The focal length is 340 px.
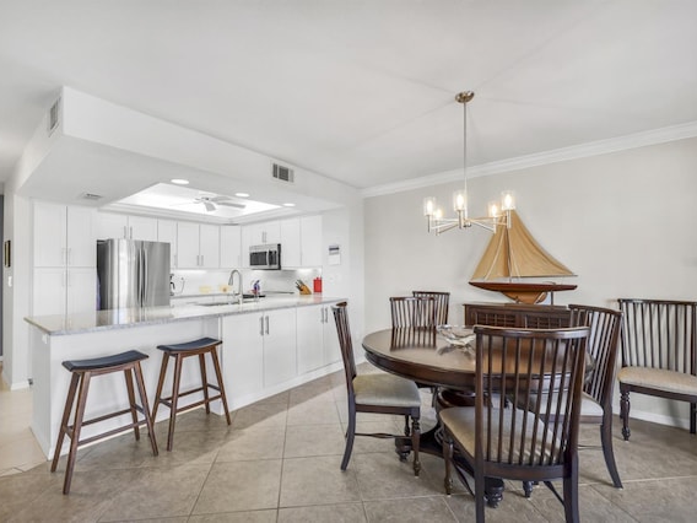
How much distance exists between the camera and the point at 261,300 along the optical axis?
4.35 meters

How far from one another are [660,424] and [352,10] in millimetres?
3858

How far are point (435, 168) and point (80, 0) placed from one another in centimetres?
334

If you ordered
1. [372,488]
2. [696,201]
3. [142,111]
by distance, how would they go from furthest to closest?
[696,201]
[142,111]
[372,488]

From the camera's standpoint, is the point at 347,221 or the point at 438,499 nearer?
the point at 438,499

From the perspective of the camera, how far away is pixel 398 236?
457 cm

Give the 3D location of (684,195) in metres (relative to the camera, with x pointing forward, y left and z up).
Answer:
(2.94, -2.77, 0.54)

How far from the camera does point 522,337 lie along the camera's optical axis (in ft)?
4.61

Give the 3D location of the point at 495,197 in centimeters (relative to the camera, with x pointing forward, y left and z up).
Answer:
(385, -161, 71)

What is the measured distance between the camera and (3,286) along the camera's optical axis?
179 inches

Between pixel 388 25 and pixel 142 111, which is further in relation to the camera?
pixel 142 111

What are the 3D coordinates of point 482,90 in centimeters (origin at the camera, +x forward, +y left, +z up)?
(229, -88, 112)

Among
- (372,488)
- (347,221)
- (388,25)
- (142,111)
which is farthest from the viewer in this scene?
(347,221)

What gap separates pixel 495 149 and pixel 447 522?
3060 mm

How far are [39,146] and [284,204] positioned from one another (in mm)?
2412

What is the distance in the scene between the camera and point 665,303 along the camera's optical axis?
115 inches

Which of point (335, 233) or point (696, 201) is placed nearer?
point (696, 201)

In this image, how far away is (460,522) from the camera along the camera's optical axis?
1.74 meters

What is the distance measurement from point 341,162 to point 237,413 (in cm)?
267

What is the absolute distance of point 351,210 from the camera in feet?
15.4

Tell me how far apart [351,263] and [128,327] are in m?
2.83

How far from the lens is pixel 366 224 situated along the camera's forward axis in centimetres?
490

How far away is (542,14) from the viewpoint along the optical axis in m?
1.63
